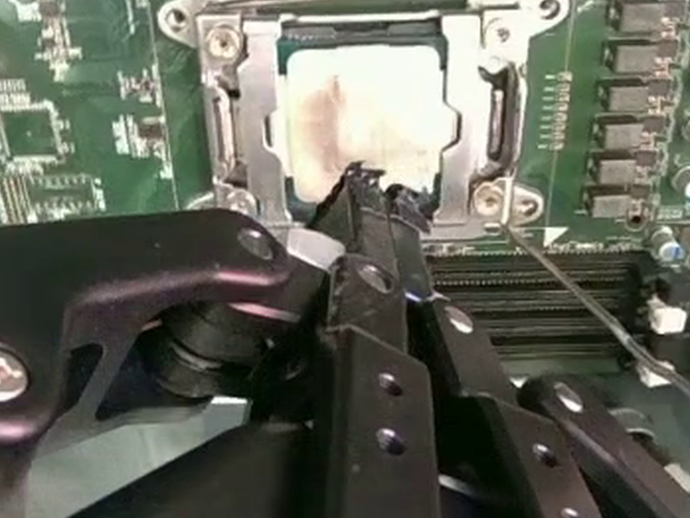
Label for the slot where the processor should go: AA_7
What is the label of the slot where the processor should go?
The processor should go in the slot labelled AA_7.
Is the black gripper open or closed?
The gripper is closed.
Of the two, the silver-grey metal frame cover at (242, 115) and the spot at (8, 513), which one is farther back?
the silver-grey metal frame cover at (242, 115)
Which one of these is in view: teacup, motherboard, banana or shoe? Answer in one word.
Motherboard
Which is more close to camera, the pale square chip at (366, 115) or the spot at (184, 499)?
the spot at (184, 499)
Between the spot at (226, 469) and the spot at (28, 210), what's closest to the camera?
the spot at (226, 469)
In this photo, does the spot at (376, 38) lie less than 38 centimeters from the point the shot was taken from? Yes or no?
yes
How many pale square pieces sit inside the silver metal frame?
There is one pale square piece inside the frame.
